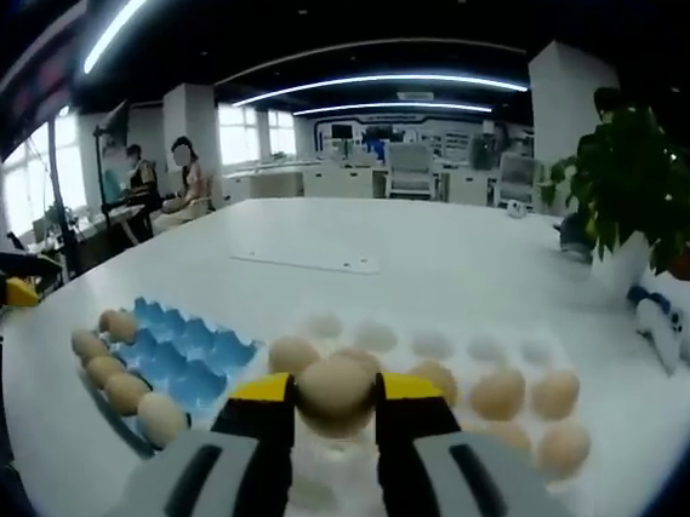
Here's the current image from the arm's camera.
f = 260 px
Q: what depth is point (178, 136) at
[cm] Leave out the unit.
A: 314.0
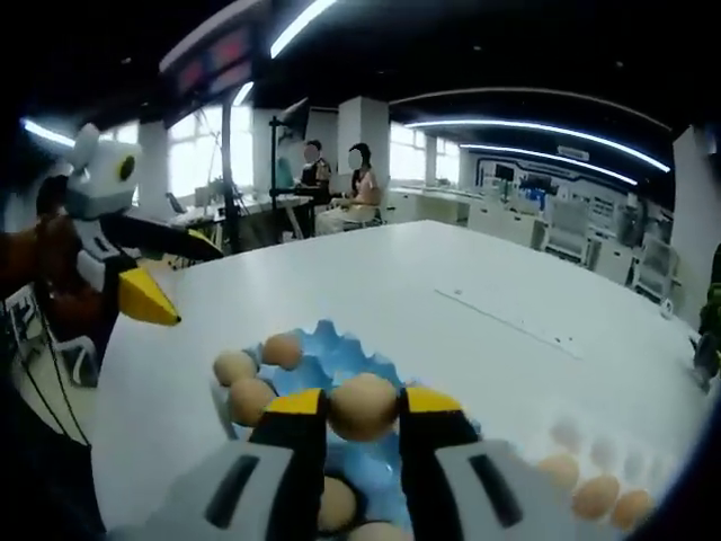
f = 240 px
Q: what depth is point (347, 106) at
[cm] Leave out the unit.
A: 350.0
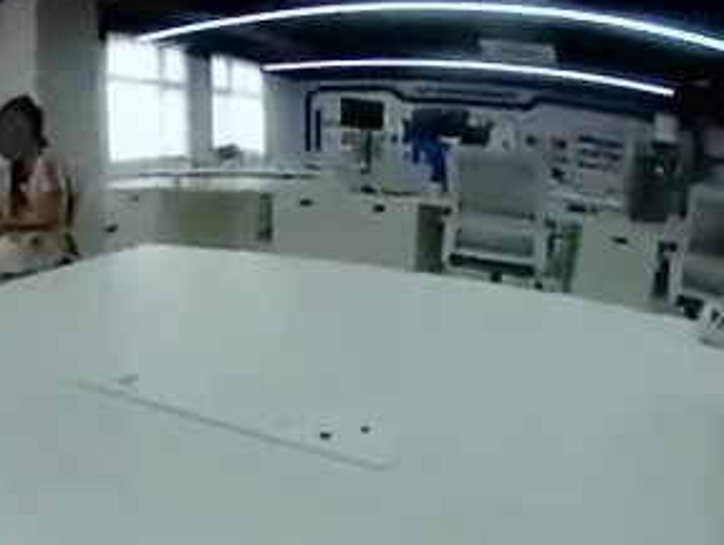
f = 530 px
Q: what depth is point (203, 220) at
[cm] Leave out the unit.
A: 331.9
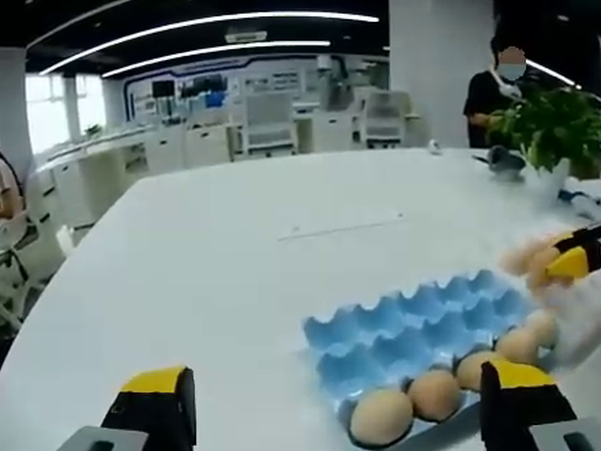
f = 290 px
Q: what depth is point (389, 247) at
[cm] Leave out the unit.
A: 42.2
